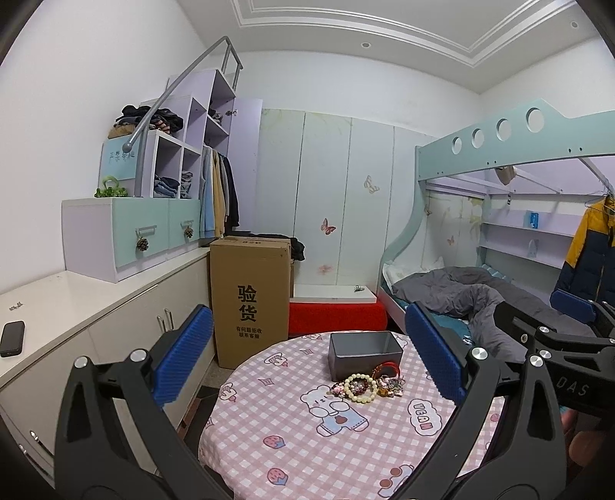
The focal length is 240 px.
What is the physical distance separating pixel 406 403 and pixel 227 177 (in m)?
1.633

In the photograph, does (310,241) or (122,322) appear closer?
(122,322)

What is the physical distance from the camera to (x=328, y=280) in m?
2.007

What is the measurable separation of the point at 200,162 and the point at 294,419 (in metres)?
1.379

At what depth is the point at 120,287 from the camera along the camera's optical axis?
59.1 cm

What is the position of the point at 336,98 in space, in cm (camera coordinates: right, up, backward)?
(23.2, 122.2, -182.5)

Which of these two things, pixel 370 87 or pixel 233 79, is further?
pixel 370 87

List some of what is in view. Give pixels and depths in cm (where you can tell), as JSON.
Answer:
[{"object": "white cabinet", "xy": [95, 307]}, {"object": "red bench", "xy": [334, 313], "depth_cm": 165.8}, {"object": "bunk bed", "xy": [493, 142], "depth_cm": 91.6}, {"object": "cream bead bracelet", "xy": [361, 389]}, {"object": "round table", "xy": [292, 453]}, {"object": "red cord bracelet", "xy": [388, 368]}]

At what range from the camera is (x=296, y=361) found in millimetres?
479

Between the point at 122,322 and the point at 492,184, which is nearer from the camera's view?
the point at 122,322

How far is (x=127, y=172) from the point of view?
759 mm

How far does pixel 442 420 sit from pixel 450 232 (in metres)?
2.083

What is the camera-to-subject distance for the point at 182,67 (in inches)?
52.14

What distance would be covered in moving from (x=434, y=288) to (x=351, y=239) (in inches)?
31.14

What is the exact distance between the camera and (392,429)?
27.5cm

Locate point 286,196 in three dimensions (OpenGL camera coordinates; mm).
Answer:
(-184, 331, -1903)

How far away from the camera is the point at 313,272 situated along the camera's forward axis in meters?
1.992

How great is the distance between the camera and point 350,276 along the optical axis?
2011 millimetres
